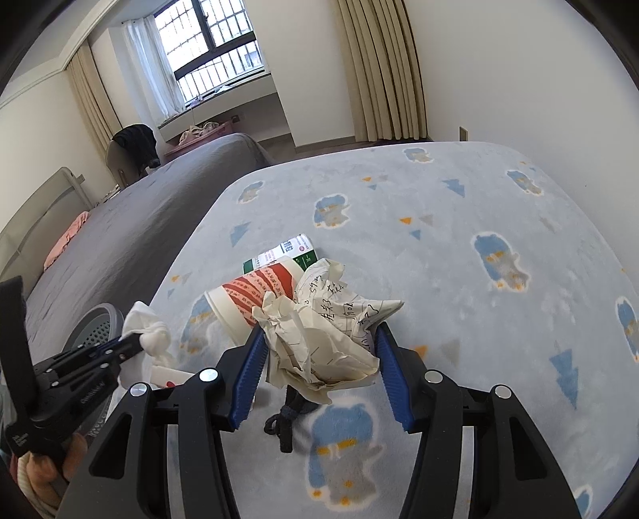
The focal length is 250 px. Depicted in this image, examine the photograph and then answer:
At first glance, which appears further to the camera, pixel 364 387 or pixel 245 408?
pixel 364 387

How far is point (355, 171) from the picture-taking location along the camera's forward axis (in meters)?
0.414

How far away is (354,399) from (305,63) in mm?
1965

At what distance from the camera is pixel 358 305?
0.339 ft

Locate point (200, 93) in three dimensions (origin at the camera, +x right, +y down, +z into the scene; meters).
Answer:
(-1.440, -2.132, 2.071)

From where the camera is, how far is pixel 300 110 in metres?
1.595

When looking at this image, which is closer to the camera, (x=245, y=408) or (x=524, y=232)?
(x=245, y=408)

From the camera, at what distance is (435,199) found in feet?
1.002

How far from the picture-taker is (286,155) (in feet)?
6.247

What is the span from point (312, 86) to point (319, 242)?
175.5 centimetres

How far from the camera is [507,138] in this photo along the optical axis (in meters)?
0.521

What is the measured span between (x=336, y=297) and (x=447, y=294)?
0.147 meters

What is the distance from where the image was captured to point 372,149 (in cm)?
47.5

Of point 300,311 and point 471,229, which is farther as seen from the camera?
point 471,229

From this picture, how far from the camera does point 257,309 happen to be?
0.373 ft

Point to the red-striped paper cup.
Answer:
[251, 303]

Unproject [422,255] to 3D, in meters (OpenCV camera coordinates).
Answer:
(0.107, -0.018, 0.244)

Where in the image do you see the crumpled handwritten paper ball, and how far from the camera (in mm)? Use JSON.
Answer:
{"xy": [323, 343], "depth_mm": 95}

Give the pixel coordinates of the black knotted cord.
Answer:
[286,425]

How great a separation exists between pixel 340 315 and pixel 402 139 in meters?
1.848
